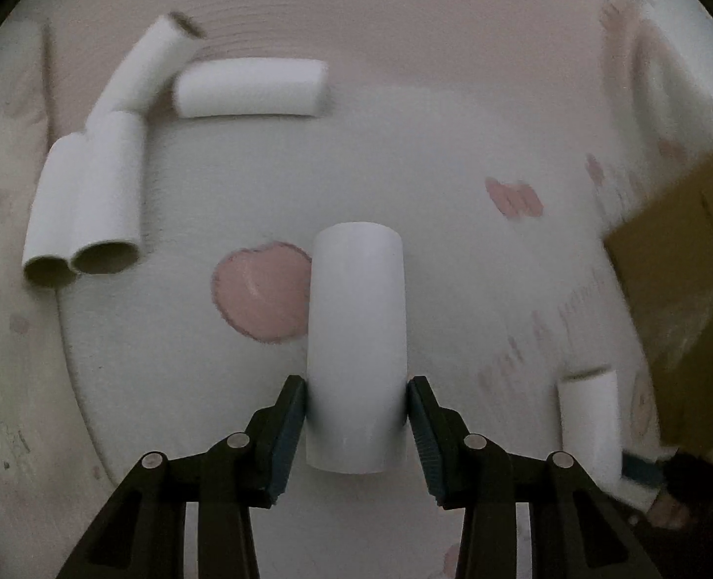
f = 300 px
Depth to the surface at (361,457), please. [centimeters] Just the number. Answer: 9.7
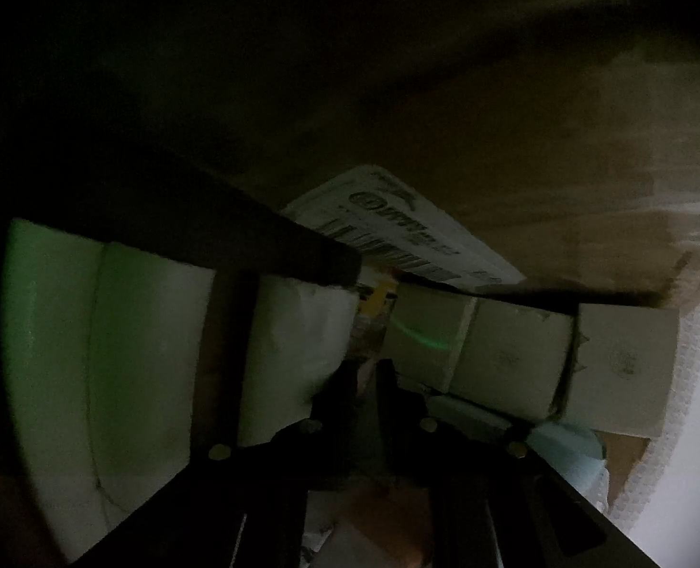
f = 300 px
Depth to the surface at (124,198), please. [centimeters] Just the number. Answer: 7.0
